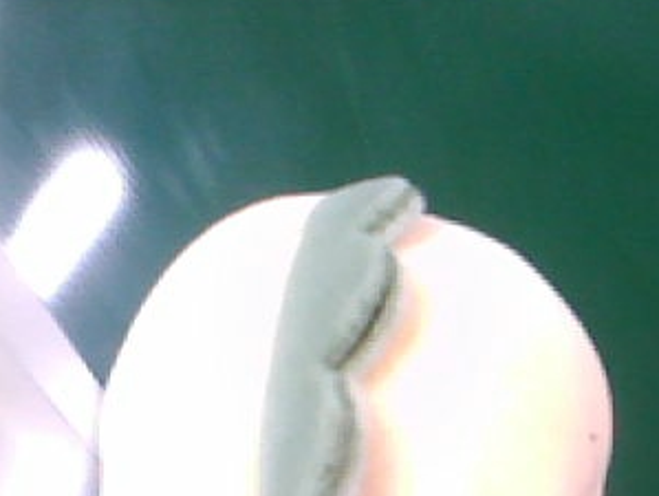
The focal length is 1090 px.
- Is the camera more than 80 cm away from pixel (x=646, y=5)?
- no
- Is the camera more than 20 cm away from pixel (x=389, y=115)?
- yes
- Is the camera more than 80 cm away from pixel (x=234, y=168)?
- no
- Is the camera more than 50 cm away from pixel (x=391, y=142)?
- no
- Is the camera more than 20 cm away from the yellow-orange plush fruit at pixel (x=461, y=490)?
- no
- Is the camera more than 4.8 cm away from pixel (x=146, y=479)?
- yes
